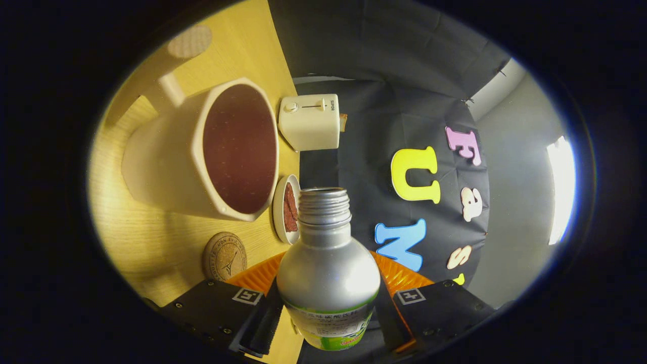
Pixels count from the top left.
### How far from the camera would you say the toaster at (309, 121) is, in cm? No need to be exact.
approximately 39 cm

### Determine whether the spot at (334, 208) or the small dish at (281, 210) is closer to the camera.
the spot at (334, 208)

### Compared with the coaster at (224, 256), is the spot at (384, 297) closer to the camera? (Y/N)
Y

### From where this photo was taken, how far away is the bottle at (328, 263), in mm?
approximately 80 mm

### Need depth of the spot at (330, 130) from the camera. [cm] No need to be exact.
approximately 42 cm

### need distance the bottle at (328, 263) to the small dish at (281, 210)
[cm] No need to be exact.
approximately 28 cm

